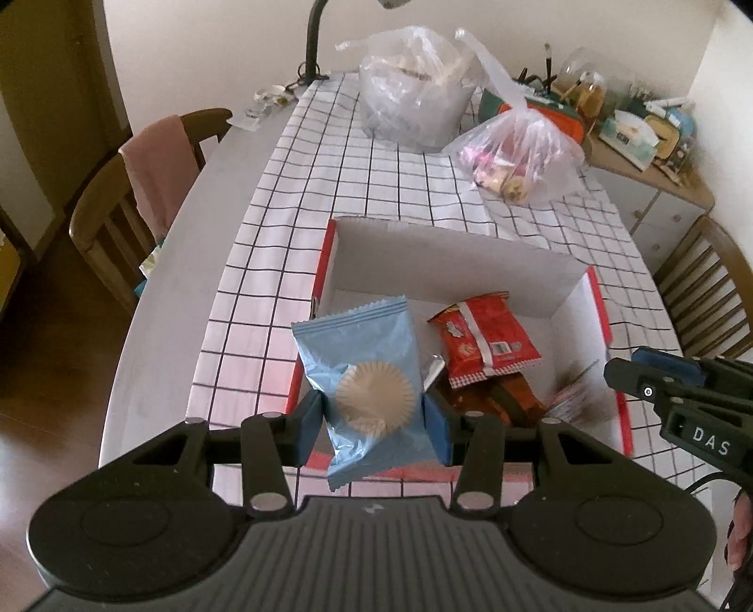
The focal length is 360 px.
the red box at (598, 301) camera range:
297 mm
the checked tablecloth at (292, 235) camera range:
435 mm
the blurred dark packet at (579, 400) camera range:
305 mm
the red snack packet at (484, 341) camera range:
325 mm
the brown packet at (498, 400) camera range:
298 mm
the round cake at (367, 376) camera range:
137 mm
